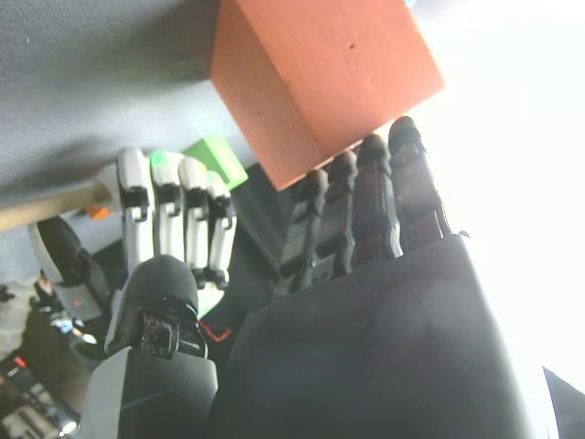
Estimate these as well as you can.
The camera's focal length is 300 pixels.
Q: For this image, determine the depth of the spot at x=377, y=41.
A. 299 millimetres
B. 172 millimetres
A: B.
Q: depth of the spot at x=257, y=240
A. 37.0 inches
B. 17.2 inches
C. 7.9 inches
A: A.
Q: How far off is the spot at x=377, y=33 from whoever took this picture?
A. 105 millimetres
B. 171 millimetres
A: B.
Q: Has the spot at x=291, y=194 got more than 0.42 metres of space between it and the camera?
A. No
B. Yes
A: B.
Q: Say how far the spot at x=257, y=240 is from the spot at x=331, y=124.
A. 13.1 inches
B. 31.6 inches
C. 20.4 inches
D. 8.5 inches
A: B.
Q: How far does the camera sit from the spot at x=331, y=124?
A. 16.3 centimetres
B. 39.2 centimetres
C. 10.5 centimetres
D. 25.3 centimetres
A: A.
